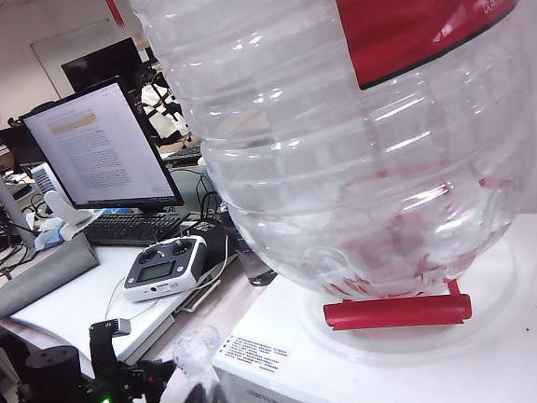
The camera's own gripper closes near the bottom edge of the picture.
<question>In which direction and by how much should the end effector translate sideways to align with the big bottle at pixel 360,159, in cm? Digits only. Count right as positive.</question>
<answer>7.3</answer>
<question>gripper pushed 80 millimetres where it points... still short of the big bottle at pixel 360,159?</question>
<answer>yes</answer>
